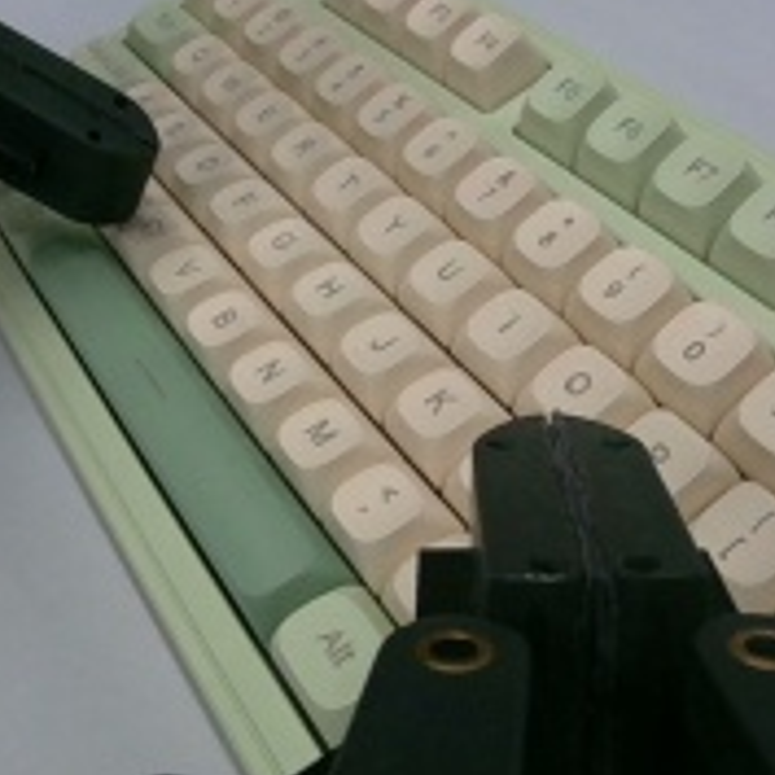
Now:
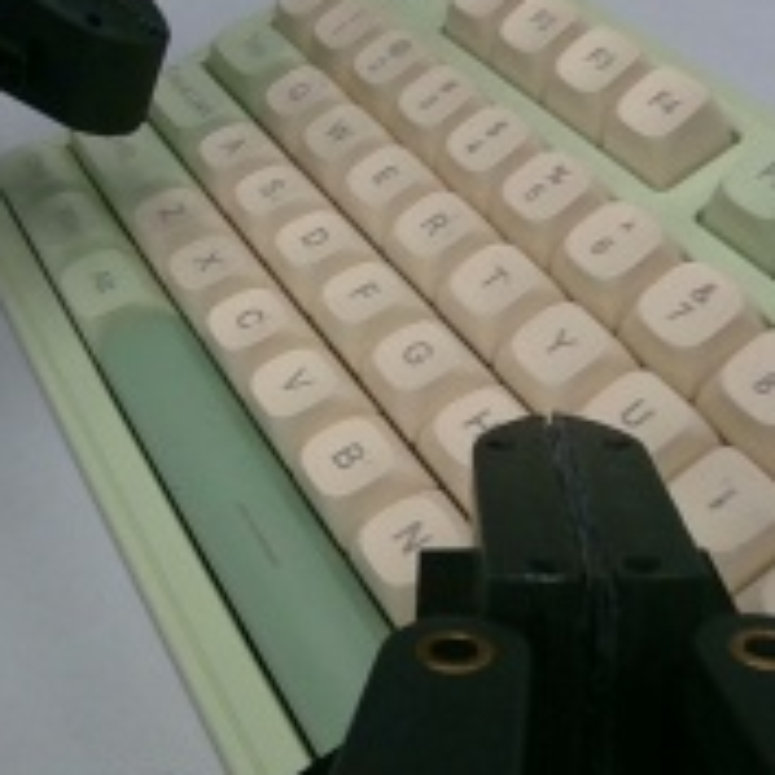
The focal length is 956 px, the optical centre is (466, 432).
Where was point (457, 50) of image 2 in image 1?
[331, 15]
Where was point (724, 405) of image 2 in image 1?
[517, 259]
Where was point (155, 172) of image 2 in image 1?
hidden
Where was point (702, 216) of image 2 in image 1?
[520, 130]
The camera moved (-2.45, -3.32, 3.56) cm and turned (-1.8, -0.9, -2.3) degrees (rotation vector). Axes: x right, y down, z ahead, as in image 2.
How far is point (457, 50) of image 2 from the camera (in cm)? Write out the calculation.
Same point in image 1: (331, 15)
Lens distortion: small
Without the rotation = (331, 15) rotated by (1.8, 0.9, 2.3) degrees = (362, -25)
Parallax in x = 362 - 457 = -95 px
Pixels from centre = 362 - 466 = -104 px
Depth = (focal length · move right - pixels from centre · move ahead) / parallax = (956 · (-2.45) - (-104) · 3.56) / (-95) = (-2342.2 - (-370.24)) / (-95) = -1971.96 / (-95) = 20.8 cm
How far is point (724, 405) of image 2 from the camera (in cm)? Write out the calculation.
Same point in image 1: (517, 259)
Lens distortion: small
Without the rotation = (517, 259) rotated by (1.8, 0.9, 2.3) degrees = (540, 230)
Parallax in x = 540 - 724 = -184 px
Pixels from centre = 540 - 466 = 74 px
Depth = (focal length · move right - pixels from centre · move ahead) / parallax = (956 · (-2.45) - 74 · 3.56) / (-184) = (-2342.2 - 263.44) / (-184) = -2605.64 / (-184) = 14.2 cm
